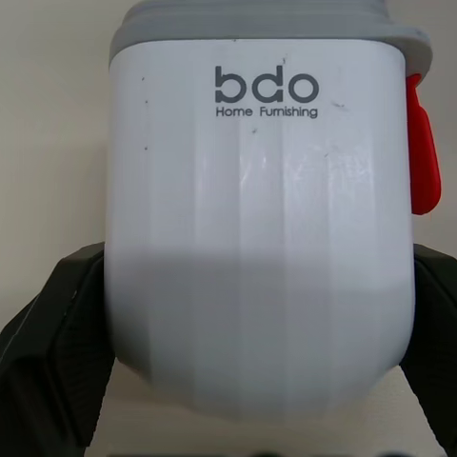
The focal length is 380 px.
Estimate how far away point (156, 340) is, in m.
0.065
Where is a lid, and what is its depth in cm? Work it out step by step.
Position in the image: (155, 19)
Opposite edges: (122, 24), (429, 39)
Span in pixels = √((429 - 122)² + (39 - 24)²) = 307 px
Real span ≈ 6.2 cm
Depth = focal length × real span / span in pixels = 380 × 6.2 / 307 = 7.7 cm
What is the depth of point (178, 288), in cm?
6.4
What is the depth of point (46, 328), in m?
0.061
